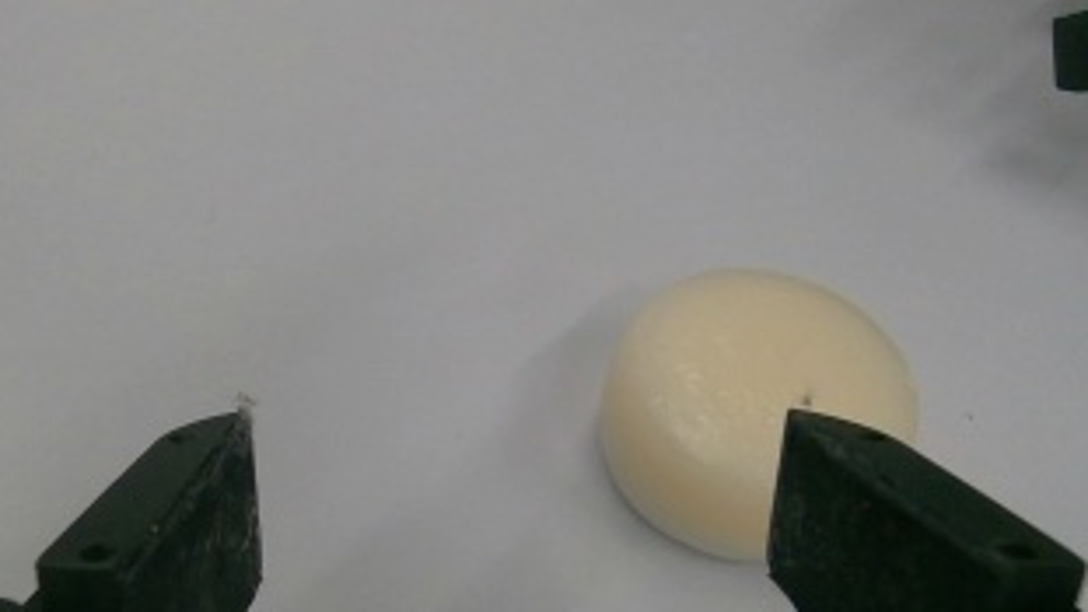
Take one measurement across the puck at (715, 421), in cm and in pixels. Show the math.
Actual span: about 6.6 cm
Edges: (623, 495), (854, 312)
Span in pixels = sqrt((854 - 623)^2 + (495 - 312)^2) = 295 px
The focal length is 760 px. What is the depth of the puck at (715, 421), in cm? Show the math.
Depth = focal length * actual span / span in pixels = 760 * 6.6 / 295 = 17.0 cm
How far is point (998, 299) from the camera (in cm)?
22.2
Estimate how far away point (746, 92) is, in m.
0.27
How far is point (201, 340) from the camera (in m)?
0.21
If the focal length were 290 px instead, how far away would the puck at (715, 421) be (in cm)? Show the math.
Depth = focal length * actual span / span in pixels = 290 * 6.6 / 295 = 6.5 cm
